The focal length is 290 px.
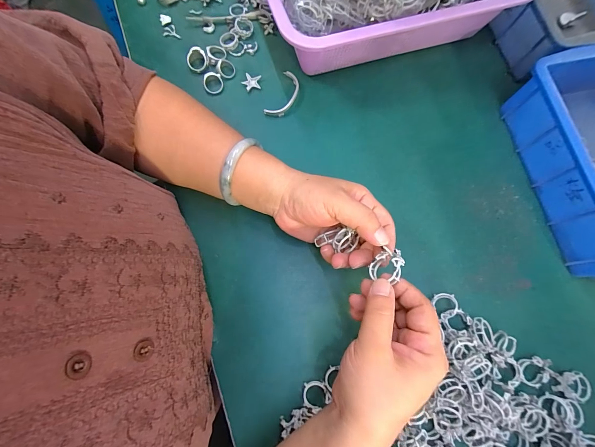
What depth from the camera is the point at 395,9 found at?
29.5cm

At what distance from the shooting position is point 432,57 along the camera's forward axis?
0.382 metres

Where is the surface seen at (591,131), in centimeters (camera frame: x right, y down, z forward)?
(37.6, -11.8, 36.8)

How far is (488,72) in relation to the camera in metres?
0.382

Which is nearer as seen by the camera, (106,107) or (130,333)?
(130,333)

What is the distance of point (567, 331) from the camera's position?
307mm

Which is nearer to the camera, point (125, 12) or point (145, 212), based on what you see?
point (145, 212)

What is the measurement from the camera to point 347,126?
0.355m

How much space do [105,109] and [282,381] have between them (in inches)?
11.41

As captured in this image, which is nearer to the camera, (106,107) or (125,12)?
(106,107)

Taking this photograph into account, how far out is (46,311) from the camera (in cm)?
15.1

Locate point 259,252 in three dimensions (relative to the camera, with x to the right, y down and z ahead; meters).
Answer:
(-0.042, 0.032, 0.313)

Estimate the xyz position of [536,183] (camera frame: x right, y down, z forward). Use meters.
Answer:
(0.278, -0.047, 0.336)

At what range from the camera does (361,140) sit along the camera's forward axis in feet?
1.154

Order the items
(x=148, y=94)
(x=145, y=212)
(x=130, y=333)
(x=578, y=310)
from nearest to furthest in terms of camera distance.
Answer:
(x=130, y=333) → (x=145, y=212) → (x=148, y=94) → (x=578, y=310)

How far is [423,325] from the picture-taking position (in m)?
0.207

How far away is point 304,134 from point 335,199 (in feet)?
0.502

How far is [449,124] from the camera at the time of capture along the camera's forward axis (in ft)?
1.190

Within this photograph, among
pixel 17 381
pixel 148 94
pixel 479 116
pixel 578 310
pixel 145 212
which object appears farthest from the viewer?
pixel 479 116

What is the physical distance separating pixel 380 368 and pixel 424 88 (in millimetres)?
342

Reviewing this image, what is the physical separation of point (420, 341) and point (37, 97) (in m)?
0.298

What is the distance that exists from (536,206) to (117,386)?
17.23 inches

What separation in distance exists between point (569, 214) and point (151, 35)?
0.535 m
